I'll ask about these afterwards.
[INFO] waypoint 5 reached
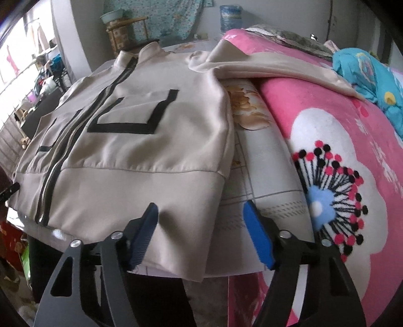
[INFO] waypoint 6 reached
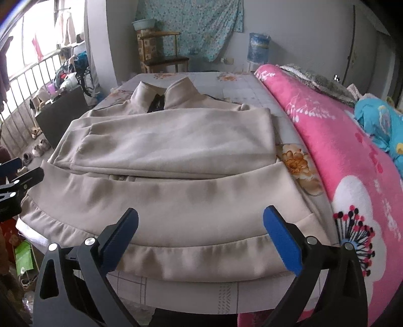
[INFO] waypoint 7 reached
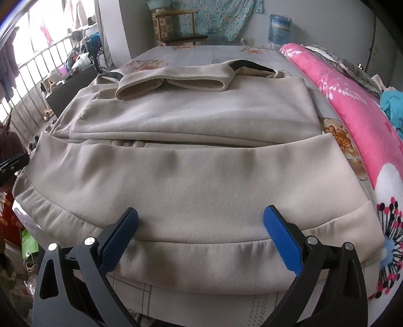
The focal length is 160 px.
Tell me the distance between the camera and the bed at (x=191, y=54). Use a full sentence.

The estimated depth of the bed at (x=191, y=54) from the camera is 40.6 centimetres.

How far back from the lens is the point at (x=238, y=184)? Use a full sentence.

Seen from the camera, the point at (x=238, y=184) lies at a depth of 12.2 centimetres.

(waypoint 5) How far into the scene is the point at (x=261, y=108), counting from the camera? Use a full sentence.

The photo places the point at (x=261, y=108) at a depth of 19.6 centimetres.

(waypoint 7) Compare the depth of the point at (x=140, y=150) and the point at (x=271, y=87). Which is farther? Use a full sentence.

Of the point at (x=140, y=150) and the point at (x=271, y=87), the more distant from the viewpoint is the point at (x=271, y=87).

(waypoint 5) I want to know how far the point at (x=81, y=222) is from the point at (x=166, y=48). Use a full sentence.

The distance separating the point at (x=81, y=222) and the point at (x=166, y=48) is roughly 72.7 centimetres.

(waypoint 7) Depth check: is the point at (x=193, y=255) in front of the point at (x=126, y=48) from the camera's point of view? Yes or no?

Yes

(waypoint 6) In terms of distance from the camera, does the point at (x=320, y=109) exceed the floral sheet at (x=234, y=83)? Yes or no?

No

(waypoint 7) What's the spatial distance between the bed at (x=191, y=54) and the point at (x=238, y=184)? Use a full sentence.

The distance from the bed at (x=191, y=54) to the point at (x=238, y=184) is 47.5 centimetres.

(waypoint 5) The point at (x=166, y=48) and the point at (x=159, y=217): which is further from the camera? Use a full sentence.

Between the point at (x=159, y=217) and the point at (x=166, y=48), the one that lies farther from the camera is the point at (x=166, y=48).

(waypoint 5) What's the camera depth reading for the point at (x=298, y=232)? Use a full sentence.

The point at (x=298, y=232) appears at a camera distance of 10.4 centimetres.

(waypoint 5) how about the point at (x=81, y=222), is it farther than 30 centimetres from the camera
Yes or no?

No

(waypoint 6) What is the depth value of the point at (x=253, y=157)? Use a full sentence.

The distance between the lens and the point at (x=253, y=157) is 21.2 centimetres.

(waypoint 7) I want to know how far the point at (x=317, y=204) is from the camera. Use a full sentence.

The range from the camera to the point at (x=317, y=204) is 10.1 centimetres.

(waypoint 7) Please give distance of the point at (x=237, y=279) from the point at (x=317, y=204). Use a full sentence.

Going straight from the point at (x=237, y=279) to the point at (x=317, y=204) covers 8.8 centimetres.

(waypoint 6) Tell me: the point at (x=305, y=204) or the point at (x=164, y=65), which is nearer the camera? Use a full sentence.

Comparing how far the point at (x=305, y=204) and the point at (x=164, y=65) are from the camera, the nearer is the point at (x=305, y=204).

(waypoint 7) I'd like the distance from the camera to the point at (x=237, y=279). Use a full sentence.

The z-distance from the camera to the point at (x=237, y=279) is 7.9 centimetres.

